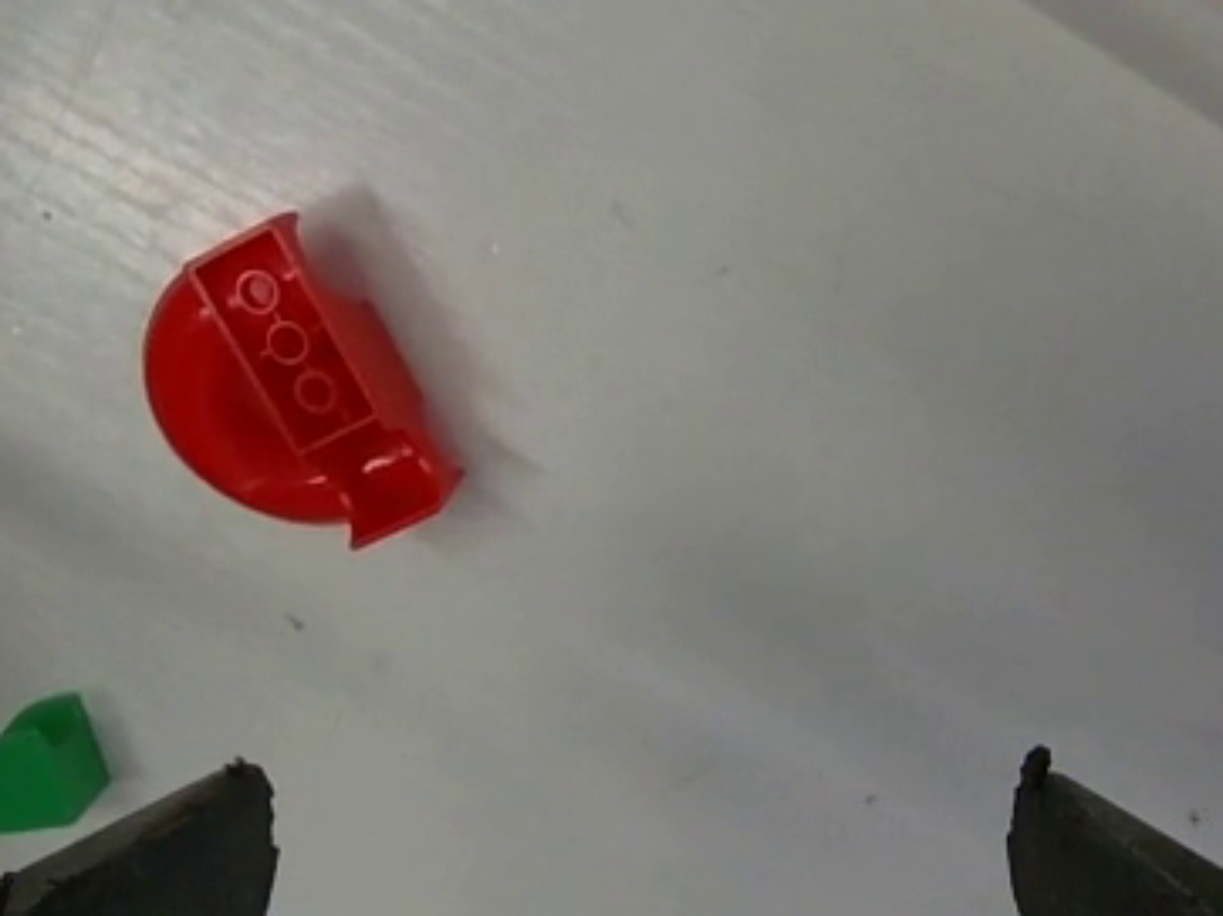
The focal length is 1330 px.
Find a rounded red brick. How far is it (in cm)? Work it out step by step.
Pixel: (288, 387)
Edge pixels: (207, 255), (365, 546)
Span in pixels = sqrt((365 - 207)^2 + (546 - 255)^2) = 331 px
Real span: about 4.7 cm
Distance = focal length * real span / span in pixels = 1330 * 4.7 / 331 = 18.9 cm
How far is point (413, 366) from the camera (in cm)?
21.0
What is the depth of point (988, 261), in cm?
19.9
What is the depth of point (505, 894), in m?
0.252
